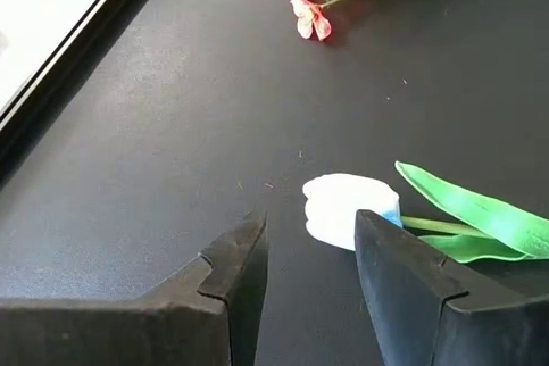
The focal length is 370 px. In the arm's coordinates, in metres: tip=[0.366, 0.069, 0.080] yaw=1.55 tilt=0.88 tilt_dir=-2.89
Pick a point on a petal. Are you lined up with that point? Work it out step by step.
Petal: at (306, 19)
Where the gripper would land if it went straight down: (357, 280)
Error right in the image ≈ -0.015 m
Error up in the image ≈ 0.168 m
Image right, in the arm's axes = (cos(yaw), sin(yaw)) = (cos(1.55), sin(1.55)) = (0.021, 1.000)
Image up, in the arm's axes = (-sin(yaw), cos(yaw)) = (-1.000, 0.021)
Move = error right × image right + error up × image up = -0.015 × (0.021, 1.000) + 0.168 × (-1.000, 0.021) = (-0.168, -0.011) m
New position = tip + move = (0.366, 0.069) + (-0.168, -0.011) = (0.198, 0.058) m
Length of the move = √((-0.168)² + (-0.011)²) = 0.168 m
Lined up (within 0.02 m)? 0.168 ≥ 0.02, so no
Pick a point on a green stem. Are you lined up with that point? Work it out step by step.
Green stem: at (424, 224)
Where the gripper would land if it went straight down: (357, 280)
Error right in the image ≈ 0.035 m
Error up in the image ≈ 0.023 m
Image right, in the arm's axes = (cos(yaw), sin(yaw)) = (cos(1.55), sin(1.55)) = (0.021, 1.000)
Image up, in the arm's axes = (-sin(yaw), cos(yaw)) = (-1.000, 0.021)
Move = error right × image right + error up × image up = 0.035 × (0.021, 1.000) + 0.023 × (-1.000, 0.021) = (-0.022, 0.035) m
New position = tip + move = (0.366, 0.069) + (-0.022, 0.035) = (0.344, 0.104) m
Length of the move = √((-0.022)² + 0.035²) = 0.041 m
Lined up (within 0.02 m)? 0.041 ≥ 0.02, so no
